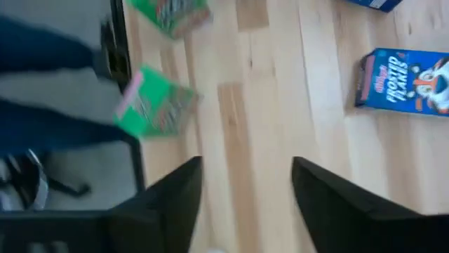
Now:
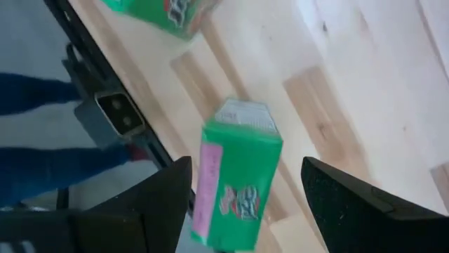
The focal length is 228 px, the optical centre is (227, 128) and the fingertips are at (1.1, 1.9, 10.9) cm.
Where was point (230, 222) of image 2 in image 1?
[137, 116]
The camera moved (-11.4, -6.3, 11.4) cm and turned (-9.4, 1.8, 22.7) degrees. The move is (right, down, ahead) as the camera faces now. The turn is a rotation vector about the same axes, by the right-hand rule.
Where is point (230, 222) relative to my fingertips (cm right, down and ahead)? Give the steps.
In image 1: (137, 116)
Lens distortion: small
Without the rotation = (137, 116) rotated by (9.4, -1.8, -22.7) degrees = (123, 117)
Disparity in x = 123 − 230 = -107 px
Pixels from centre = 123 − 227 = -104 px
Depth = (focal length × move right − pixels from centre × move ahead) / disparity = (228 × (-11.4) − (-104) × 11.4) / (-107) = (-2599.2 − (-1185.6)) / (-107) = -1413.6 / (-107) = 13.2 cm
Right of the camera = (x − centre x) × depth / focal length = (230 − 227) × 13.2 / 228 = 0.2 cm
Down from the camera = (y − centre y) × depth / focal length = (222 − 128) × 13.2 / 228 = 5.4 cm
Offset = (right, down, depth) − fingertips = (0.2, 5.4, 13.2) − (1.1, 1.9, 10.9) = (-0.9, 3.5, 2.3) cm
Between the fingers? no
